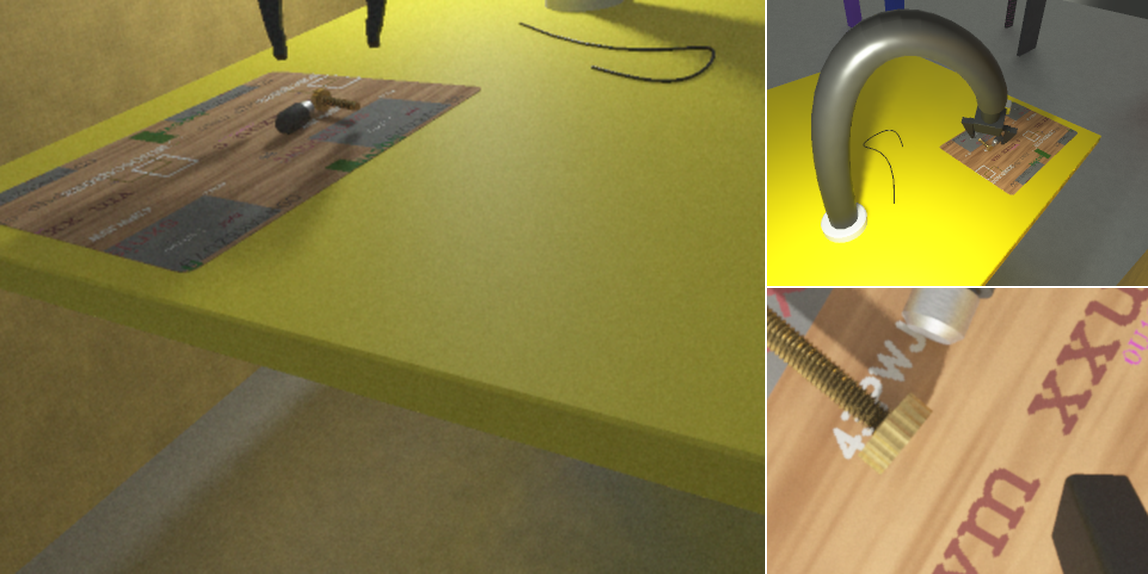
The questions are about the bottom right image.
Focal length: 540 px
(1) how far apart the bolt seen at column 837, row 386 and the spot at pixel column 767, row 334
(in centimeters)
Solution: 2.0 centimeters
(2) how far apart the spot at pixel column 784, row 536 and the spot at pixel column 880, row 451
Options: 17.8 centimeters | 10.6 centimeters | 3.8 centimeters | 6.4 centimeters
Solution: 3.8 centimeters
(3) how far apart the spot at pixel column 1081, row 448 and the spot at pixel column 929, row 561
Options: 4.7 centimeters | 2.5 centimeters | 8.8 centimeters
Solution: 4.7 centimeters
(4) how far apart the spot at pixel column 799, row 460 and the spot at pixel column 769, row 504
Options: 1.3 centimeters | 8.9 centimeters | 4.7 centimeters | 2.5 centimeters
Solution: 1.3 centimeters
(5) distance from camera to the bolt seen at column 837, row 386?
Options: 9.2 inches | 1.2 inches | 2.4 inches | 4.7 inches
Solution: 4.7 inches
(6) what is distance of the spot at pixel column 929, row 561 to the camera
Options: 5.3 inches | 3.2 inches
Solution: 5.3 inches
